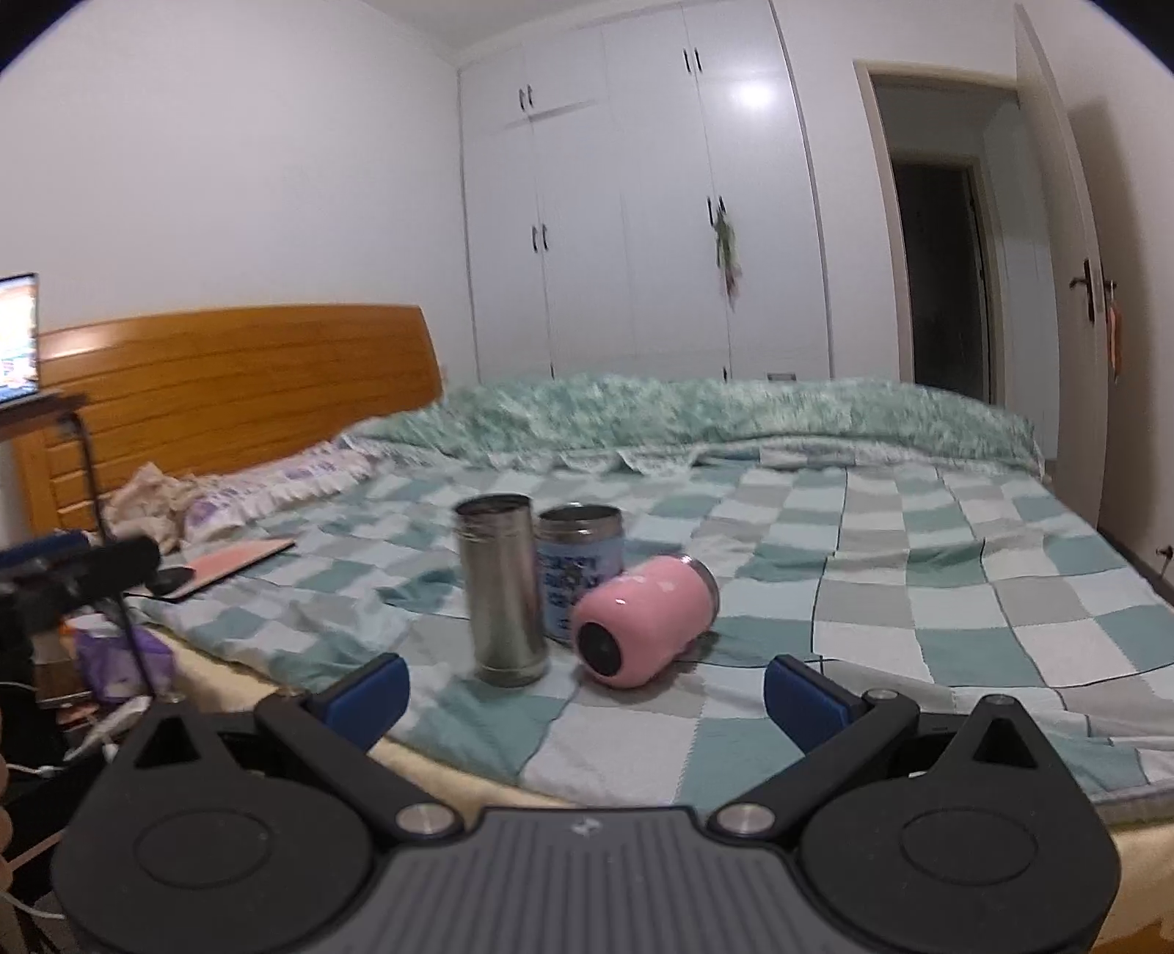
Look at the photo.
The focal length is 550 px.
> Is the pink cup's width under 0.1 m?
Yep.
